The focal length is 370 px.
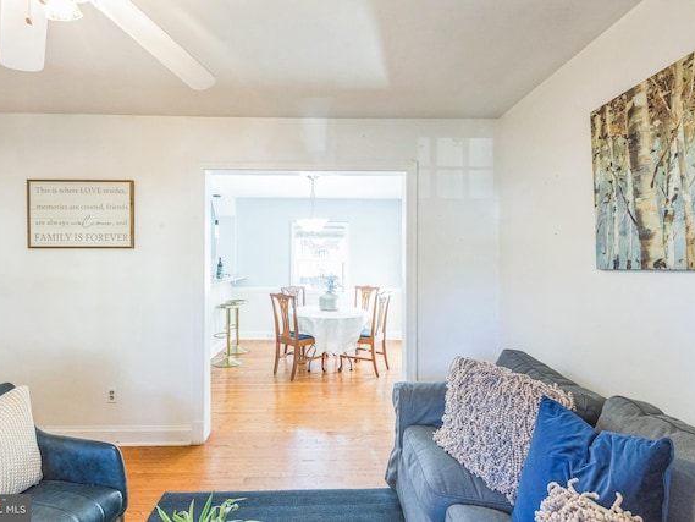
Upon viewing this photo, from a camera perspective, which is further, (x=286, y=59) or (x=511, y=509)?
(x=286, y=59)

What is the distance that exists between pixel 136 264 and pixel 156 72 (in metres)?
1.35

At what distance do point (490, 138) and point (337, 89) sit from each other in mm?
1273

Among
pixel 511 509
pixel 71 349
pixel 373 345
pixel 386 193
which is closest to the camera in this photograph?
pixel 511 509

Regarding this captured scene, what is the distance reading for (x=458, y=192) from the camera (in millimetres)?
2820

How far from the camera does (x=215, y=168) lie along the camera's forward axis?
272cm

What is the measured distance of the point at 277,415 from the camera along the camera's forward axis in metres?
3.20

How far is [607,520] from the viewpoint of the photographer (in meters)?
0.94

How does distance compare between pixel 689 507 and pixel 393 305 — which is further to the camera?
pixel 393 305

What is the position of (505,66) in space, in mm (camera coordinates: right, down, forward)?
(851, -1052, 2029)

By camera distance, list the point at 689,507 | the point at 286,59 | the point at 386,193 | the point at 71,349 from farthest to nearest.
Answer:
the point at 386,193 → the point at 71,349 → the point at 286,59 → the point at 689,507

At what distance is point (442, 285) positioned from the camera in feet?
9.24

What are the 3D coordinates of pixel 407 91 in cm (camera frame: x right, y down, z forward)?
(37, -105, 229)

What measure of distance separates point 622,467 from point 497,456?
1.67ft

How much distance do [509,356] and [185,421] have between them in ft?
7.50

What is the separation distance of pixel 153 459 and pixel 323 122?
2.65 metres

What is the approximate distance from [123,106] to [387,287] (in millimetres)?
4744

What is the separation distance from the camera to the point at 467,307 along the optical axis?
9.25 feet

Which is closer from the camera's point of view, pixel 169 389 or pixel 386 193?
pixel 169 389

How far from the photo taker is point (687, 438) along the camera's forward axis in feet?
3.61

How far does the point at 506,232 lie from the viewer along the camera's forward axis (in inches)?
107

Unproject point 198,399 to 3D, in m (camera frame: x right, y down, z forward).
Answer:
(-1.10, 1.02, 2.70)

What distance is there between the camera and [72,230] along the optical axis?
2636 millimetres
